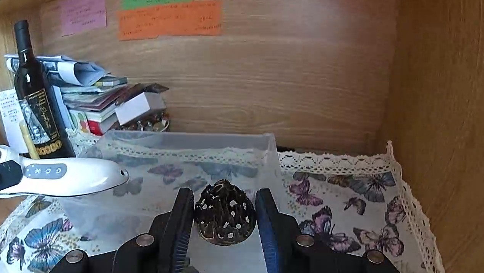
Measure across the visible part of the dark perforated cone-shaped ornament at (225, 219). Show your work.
Physical size ≈ 3.2 cm
Edge pixels: (212, 184), (235, 244)
Apparent size = √((235 − 212)² + (244 − 184)²) = 64 px
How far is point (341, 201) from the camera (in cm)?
29.4
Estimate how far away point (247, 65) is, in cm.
39.6
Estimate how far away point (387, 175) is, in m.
0.310
